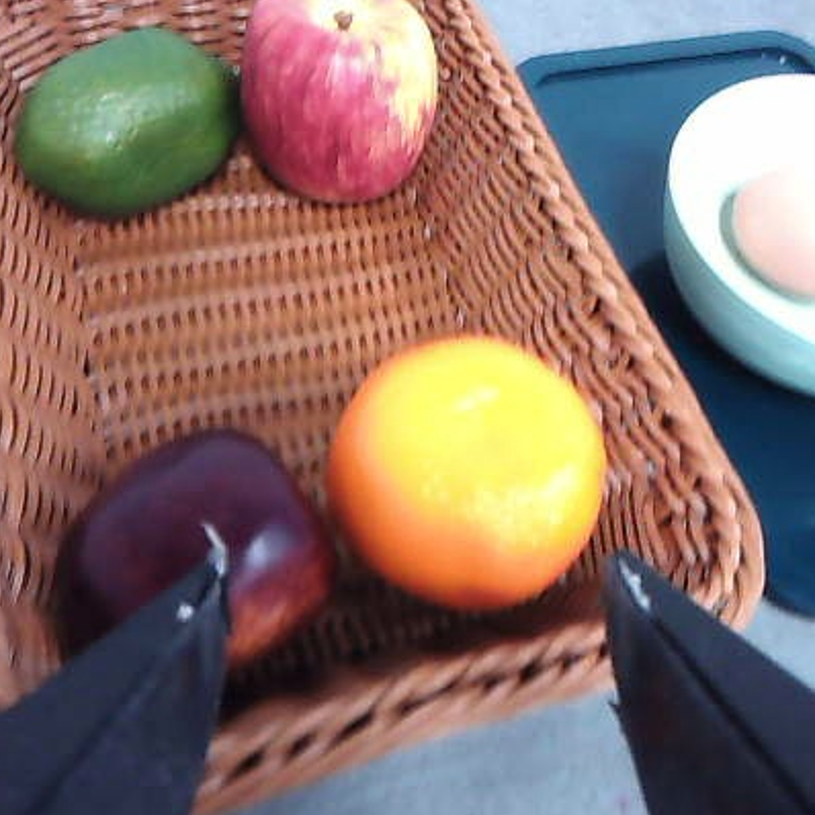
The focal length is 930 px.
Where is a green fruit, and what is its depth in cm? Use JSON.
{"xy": [130, 119], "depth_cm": 30.5}
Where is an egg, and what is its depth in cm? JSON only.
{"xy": [803, 226], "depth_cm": 38.4}
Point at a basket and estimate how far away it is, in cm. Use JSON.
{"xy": [89, 340], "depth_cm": 31.0}
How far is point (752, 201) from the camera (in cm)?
38.2
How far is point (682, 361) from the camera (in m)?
0.35
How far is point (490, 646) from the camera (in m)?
0.23
